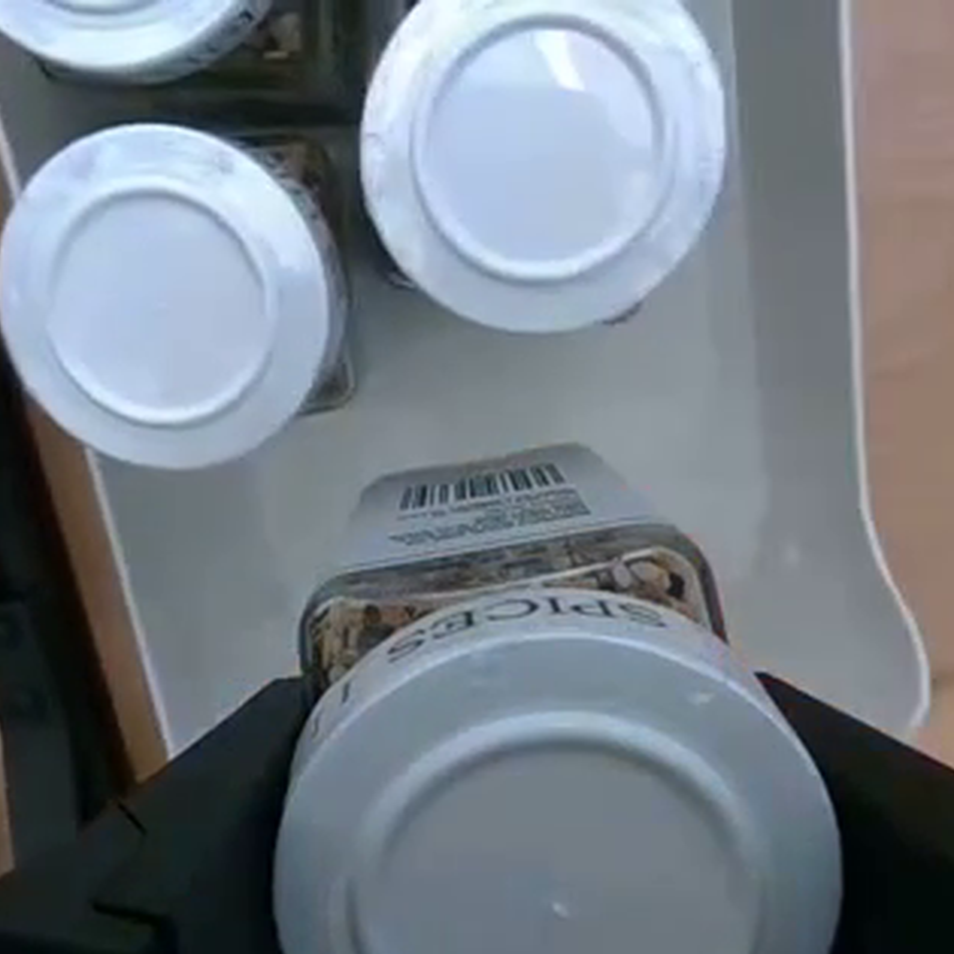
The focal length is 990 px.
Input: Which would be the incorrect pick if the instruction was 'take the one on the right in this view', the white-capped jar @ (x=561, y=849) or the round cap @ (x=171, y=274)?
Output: The round cap
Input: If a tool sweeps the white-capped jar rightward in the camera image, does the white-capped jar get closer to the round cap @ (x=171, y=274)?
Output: No
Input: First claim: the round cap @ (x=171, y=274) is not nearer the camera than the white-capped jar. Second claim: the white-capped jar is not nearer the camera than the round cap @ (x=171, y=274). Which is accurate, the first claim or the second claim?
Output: The first claim
